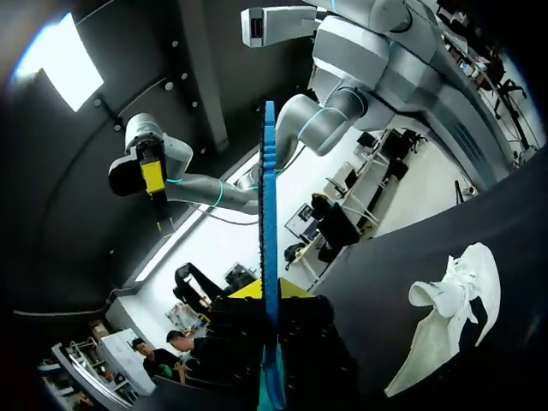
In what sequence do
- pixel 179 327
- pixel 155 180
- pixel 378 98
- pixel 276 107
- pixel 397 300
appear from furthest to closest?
1. pixel 276 107
2. pixel 179 327
3. pixel 378 98
4. pixel 397 300
5. pixel 155 180

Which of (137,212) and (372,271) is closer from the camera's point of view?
(372,271)

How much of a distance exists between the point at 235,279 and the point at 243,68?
344.5cm

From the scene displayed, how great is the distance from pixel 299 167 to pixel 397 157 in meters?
2.239

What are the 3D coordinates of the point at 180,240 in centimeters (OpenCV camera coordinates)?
(-180.3, 59.0, 318.3)

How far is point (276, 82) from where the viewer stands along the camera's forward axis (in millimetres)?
3197

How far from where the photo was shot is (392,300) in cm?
33.8

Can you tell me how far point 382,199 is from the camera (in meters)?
3.338

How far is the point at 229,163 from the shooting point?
330.0 centimetres

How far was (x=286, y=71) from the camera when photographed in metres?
3.072

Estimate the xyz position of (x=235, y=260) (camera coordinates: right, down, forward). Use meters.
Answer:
(-0.669, 0.908, 3.106)

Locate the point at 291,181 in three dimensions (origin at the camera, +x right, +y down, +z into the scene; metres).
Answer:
(0.383, -0.562, 3.590)

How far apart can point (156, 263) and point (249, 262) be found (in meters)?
1.775

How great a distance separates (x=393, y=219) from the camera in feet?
7.488

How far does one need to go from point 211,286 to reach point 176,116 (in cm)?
243.0

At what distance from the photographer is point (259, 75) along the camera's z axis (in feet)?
8.755

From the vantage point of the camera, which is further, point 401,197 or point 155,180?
point 401,197

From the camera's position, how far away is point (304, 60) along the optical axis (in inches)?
121.46

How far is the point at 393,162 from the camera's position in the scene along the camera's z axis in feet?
9.862

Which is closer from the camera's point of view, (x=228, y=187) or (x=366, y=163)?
(x=228, y=187)

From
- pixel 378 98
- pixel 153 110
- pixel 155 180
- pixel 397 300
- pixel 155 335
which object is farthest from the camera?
pixel 155 335

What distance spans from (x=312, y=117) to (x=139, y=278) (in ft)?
11.984

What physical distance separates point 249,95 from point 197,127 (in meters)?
1.207
